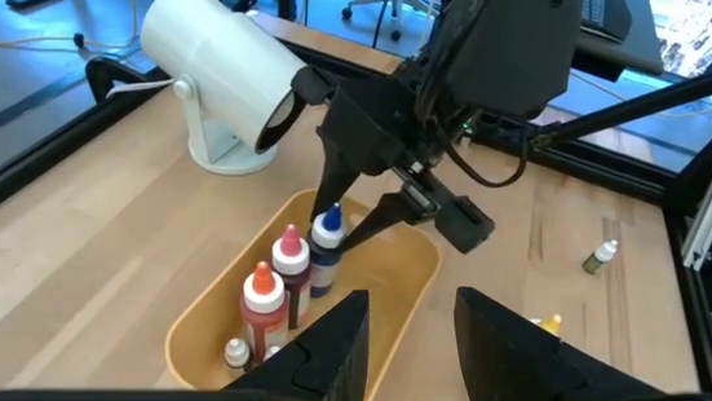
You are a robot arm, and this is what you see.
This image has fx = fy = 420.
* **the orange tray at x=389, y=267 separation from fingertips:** 11.9 inches.
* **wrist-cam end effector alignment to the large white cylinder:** 6.8 inches left, then 3.7 inches up.
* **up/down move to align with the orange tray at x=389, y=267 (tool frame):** 4.4 inches down.
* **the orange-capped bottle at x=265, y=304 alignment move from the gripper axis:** 3.4 inches left, then 3.4 inches down.
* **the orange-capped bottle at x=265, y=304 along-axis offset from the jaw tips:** 6.1 inches.
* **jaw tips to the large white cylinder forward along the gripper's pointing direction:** 13.1 inches.
